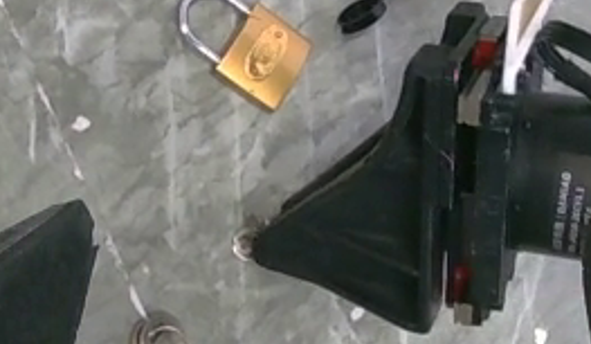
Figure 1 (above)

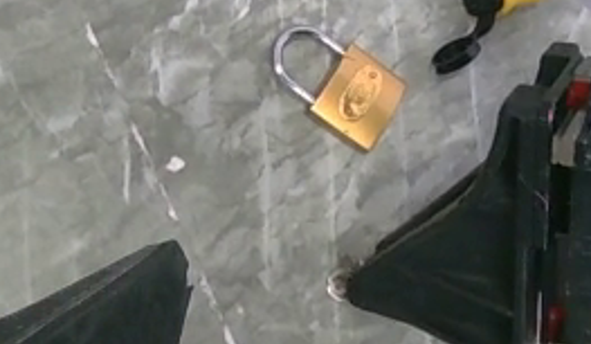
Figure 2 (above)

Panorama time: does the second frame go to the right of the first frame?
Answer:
no
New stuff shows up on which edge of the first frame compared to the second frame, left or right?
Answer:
right
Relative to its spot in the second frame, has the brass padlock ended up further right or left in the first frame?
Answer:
left
